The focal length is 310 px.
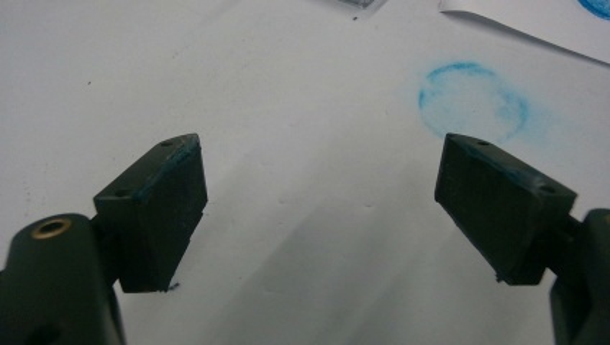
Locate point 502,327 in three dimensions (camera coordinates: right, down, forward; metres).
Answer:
(0.064, 0.050, 0.101)

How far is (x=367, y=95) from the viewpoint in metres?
0.15

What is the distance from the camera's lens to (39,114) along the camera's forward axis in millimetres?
186

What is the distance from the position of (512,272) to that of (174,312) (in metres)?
0.11

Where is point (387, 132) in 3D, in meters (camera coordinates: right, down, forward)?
(0.037, -0.018, 0.142)

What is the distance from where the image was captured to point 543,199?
65 mm

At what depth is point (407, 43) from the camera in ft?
0.55

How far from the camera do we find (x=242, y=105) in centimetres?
16.4

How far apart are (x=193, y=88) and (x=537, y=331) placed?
0.608 ft

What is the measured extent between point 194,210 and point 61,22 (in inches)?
9.26

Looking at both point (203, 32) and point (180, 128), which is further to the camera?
point (203, 32)

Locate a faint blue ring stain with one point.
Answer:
(469, 101)

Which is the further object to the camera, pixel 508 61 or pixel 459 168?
pixel 508 61

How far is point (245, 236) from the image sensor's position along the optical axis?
129 millimetres

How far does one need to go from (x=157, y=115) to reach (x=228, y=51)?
0.185 feet

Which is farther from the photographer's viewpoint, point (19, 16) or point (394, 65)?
point (19, 16)

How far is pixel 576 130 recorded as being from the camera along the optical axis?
0.13 metres

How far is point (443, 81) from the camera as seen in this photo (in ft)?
0.50
